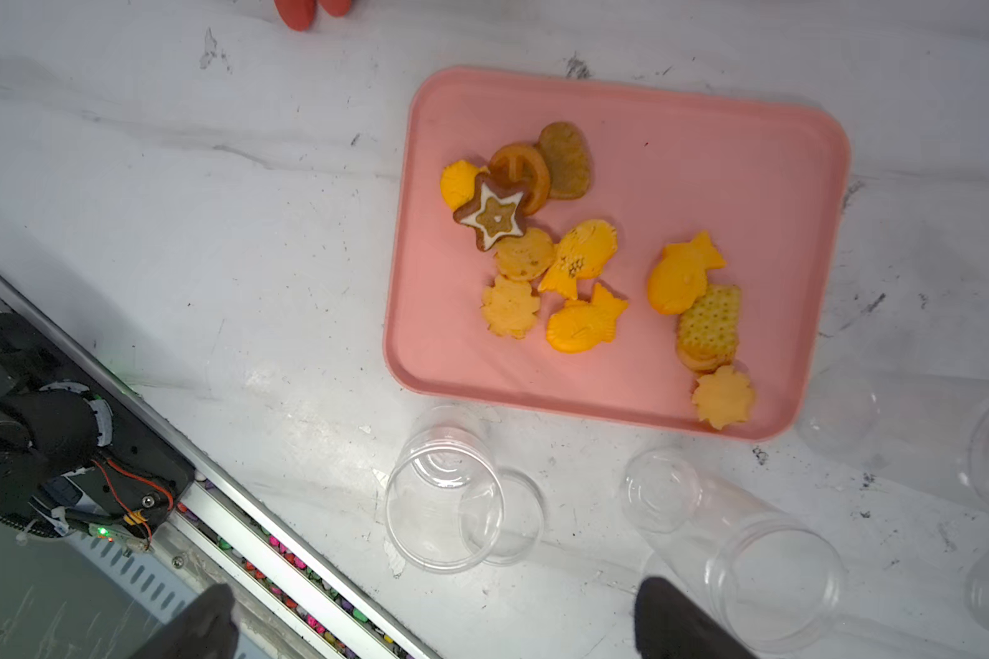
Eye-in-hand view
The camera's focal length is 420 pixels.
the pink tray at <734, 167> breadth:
31.0 centimetres.
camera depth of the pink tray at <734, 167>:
30.2 centimetres.
